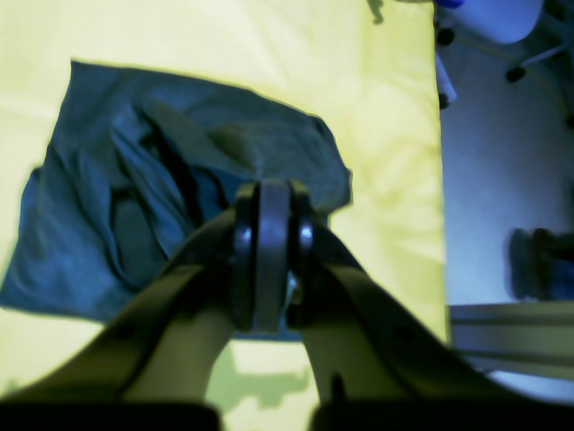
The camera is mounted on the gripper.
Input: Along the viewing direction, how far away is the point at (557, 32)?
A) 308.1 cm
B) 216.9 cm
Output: B) 216.9 cm
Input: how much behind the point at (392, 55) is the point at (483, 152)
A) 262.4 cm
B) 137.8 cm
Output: B) 137.8 cm
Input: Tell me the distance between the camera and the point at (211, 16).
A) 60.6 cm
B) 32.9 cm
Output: B) 32.9 cm
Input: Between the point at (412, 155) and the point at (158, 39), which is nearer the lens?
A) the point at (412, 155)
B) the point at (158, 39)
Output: B) the point at (158, 39)
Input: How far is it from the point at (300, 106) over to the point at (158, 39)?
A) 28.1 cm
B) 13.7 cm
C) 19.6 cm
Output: B) 13.7 cm
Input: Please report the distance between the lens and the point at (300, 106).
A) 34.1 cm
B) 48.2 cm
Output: A) 34.1 cm
